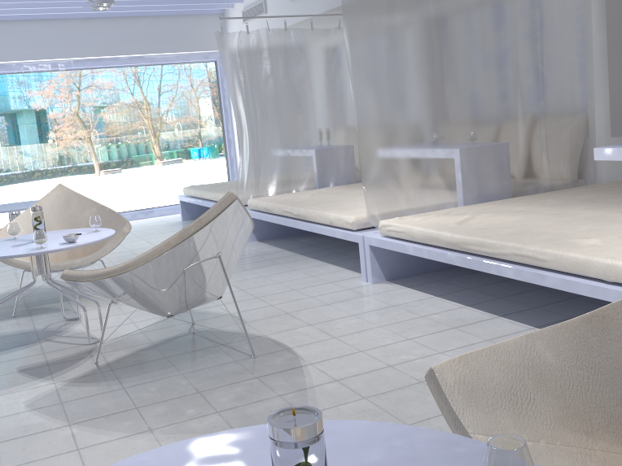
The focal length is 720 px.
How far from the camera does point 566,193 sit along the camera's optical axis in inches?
184

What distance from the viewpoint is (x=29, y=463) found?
7.92 feet

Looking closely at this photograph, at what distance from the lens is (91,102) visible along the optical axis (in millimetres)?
10170

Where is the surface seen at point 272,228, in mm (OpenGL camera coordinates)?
(-350, 38, -6522)

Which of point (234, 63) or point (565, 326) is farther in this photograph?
point (234, 63)

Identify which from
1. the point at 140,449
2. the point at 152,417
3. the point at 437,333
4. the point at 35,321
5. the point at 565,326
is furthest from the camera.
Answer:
the point at 35,321

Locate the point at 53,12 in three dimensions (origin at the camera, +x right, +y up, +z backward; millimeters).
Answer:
(-2828, 2421, -7841)

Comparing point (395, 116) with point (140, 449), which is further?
point (395, 116)

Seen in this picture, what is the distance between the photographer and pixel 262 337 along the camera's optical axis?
3574 mm

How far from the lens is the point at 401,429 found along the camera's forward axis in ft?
3.85

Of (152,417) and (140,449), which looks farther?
(152,417)

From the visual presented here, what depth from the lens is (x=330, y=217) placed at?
4.82 meters

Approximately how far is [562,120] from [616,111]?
44cm

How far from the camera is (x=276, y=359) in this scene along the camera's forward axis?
323 centimetres

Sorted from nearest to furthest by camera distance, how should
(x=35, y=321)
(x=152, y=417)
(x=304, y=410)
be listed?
(x=304, y=410) → (x=152, y=417) → (x=35, y=321)

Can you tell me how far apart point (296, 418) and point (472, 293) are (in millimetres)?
3310

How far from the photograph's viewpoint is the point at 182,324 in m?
3.94

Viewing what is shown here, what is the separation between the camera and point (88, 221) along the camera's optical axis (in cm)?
502

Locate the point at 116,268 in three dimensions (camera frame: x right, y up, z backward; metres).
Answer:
(-0.83, -0.15, -3.07)

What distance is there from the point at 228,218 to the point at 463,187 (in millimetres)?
2057

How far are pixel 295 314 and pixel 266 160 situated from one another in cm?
282

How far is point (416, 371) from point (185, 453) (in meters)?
1.87

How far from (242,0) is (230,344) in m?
5.88
